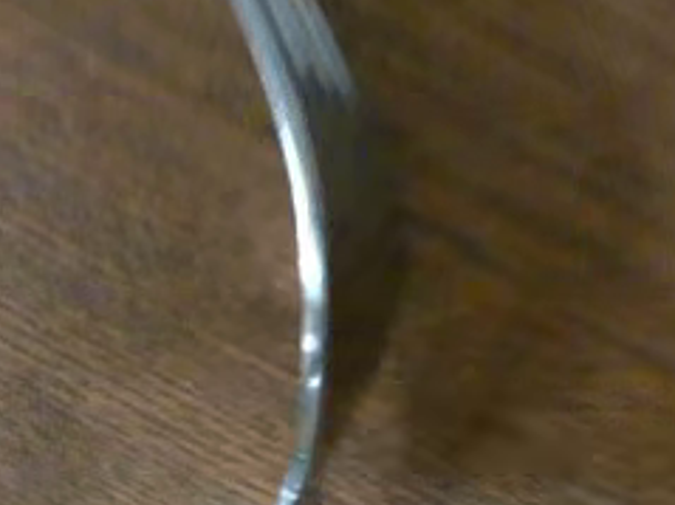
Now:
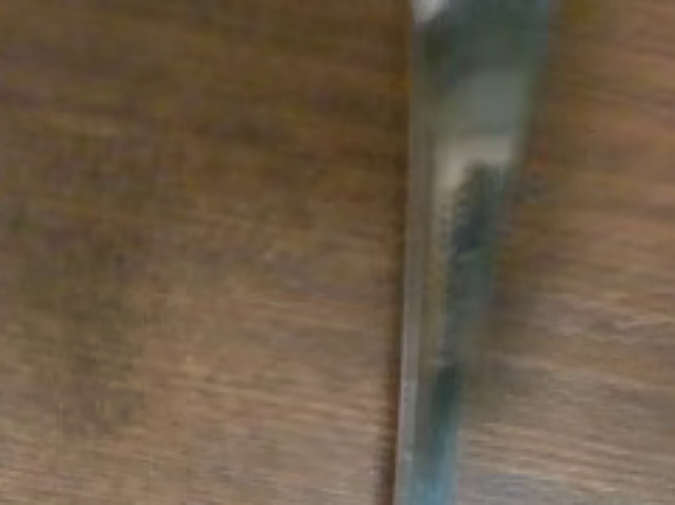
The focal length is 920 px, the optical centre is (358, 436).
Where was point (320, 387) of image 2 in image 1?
out of view
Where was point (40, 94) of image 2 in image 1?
out of view
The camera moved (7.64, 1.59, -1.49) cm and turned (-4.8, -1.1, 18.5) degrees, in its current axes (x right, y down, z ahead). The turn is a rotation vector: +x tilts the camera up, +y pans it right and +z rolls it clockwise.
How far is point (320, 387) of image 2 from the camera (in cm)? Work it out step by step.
Same point in image 1: out of view, so can't triangulate
Depth by eye ≈ 12.7 cm
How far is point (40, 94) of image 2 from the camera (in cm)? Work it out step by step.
Same point in image 1: out of view, so can't triangulate
Depth by eye ≈ 11.7 cm
